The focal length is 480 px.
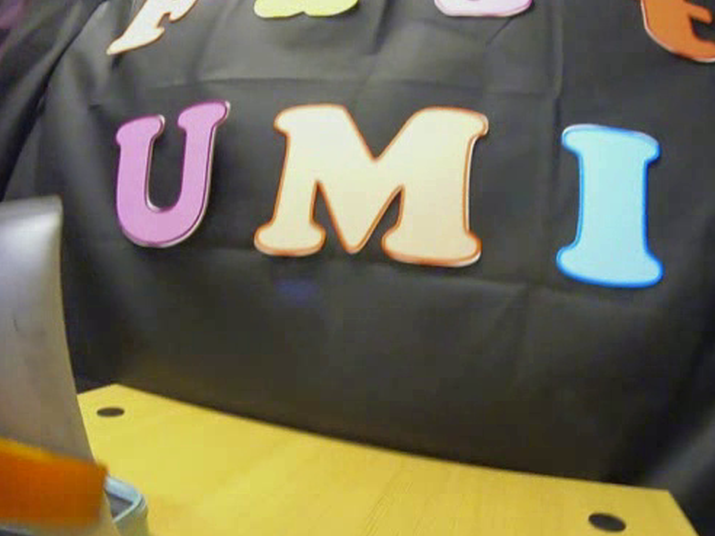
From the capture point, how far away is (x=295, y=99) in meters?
0.826

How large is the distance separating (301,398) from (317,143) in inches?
20.47

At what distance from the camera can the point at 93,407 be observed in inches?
31.08

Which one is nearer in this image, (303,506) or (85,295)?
(303,506)

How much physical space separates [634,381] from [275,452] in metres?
0.613

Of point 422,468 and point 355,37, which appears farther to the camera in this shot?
point 355,37

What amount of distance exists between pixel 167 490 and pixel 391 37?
0.957 m

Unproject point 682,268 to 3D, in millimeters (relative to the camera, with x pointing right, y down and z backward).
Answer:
(529, -35, -634)

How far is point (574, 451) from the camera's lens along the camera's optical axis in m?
0.661

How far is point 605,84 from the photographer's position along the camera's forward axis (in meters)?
0.712

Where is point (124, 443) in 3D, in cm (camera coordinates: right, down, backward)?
(-39.8, 30.4, -64.9)

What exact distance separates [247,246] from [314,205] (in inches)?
5.67

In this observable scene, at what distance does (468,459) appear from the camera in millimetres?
709

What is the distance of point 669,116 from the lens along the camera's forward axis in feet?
2.205

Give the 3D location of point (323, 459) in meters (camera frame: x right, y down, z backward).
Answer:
(-0.058, 0.340, -0.671)

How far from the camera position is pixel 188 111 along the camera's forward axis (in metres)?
0.856

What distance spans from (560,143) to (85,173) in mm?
985

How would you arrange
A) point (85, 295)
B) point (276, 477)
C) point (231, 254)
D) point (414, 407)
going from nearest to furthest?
1. point (276, 477)
2. point (414, 407)
3. point (231, 254)
4. point (85, 295)

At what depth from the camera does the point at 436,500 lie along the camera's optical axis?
55.7cm

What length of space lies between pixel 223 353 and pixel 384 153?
0.500 m

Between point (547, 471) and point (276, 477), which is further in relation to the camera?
point (547, 471)

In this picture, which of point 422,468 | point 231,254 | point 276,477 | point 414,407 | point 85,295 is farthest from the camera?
point 85,295

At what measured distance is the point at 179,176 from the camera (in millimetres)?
860
